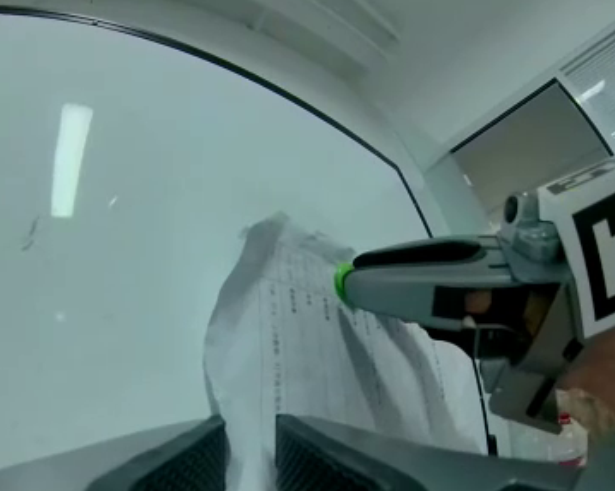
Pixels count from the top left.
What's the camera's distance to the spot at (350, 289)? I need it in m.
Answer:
It's roughly 0.176 m from the lens.
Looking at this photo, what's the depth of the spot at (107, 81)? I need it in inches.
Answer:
Roughly 5.2 in.
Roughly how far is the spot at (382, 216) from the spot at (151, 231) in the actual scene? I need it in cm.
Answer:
My estimate is 29.5 cm.
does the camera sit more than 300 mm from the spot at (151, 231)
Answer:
no
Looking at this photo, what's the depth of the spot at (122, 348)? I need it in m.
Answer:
About 0.075 m from the camera.
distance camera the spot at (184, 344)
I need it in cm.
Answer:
Close to 9.4 cm.
